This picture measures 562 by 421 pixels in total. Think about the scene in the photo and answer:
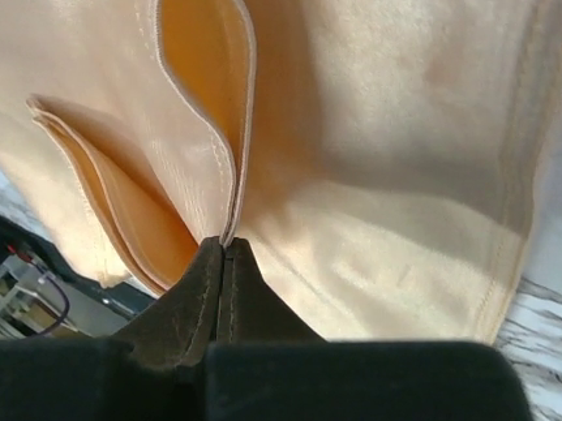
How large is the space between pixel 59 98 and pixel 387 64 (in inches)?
5.27

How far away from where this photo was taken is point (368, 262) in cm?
17.8

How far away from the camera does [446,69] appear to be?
3.92 inches

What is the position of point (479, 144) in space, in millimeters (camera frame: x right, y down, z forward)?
(42, -14, 111)

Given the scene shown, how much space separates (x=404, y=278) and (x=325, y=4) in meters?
0.10

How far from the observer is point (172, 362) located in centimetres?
6.5

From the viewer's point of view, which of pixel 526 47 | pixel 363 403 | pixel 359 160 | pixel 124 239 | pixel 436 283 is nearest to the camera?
pixel 363 403

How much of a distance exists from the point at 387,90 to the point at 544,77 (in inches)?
1.20

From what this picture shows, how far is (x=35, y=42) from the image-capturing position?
162 mm

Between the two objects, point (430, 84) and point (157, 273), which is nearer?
point (430, 84)

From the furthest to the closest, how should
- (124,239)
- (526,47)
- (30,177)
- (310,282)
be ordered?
(30,177), (310,282), (124,239), (526,47)

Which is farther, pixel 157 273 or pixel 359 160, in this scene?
pixel 157 273

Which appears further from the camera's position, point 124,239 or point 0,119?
point 0,119

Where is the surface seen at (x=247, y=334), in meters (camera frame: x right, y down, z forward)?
(-0.005, 0.019, 0.081)

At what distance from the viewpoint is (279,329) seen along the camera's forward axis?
0.08 m

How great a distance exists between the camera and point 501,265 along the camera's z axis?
0.463 ft

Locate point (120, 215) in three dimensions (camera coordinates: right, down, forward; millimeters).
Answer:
(-60, 2, 189)

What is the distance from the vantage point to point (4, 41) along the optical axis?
0.17 metres

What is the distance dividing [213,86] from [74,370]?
10.3 cm

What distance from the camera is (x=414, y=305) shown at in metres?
0.18

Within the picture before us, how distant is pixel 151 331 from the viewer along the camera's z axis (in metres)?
0.08

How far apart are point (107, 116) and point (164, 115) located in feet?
0.13

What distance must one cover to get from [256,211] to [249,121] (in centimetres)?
7.0
